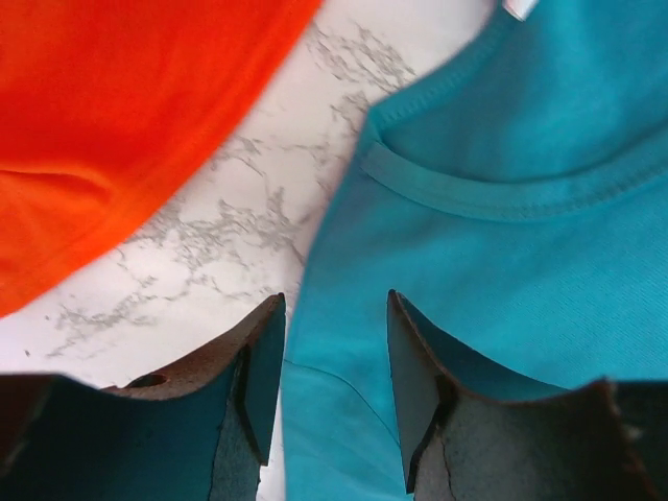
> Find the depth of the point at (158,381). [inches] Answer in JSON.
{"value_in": 2.8}
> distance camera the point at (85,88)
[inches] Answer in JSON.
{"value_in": 8.2}
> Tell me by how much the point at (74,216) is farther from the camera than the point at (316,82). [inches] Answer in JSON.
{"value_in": 1.6}
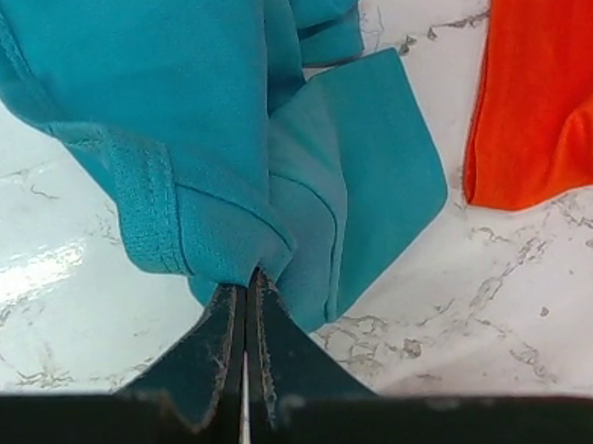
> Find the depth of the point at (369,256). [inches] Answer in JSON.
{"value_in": 11.5}
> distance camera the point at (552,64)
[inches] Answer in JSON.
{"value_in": 12.6}
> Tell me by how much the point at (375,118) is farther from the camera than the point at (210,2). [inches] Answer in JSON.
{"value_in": 3.6}
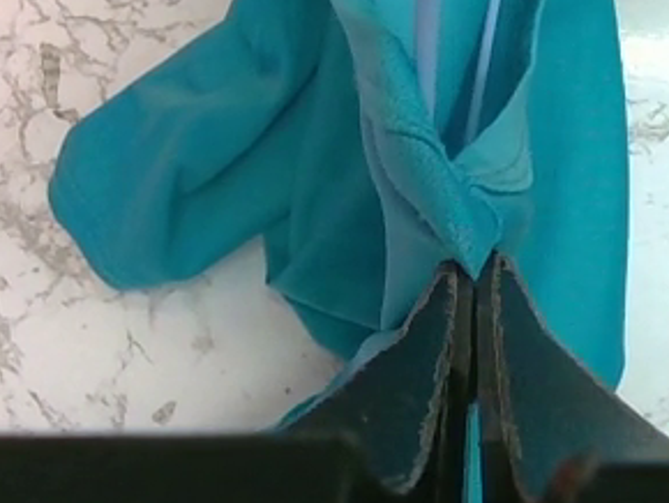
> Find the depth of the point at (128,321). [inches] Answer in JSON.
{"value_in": 15.1}
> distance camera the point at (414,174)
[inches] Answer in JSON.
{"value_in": 6.1}
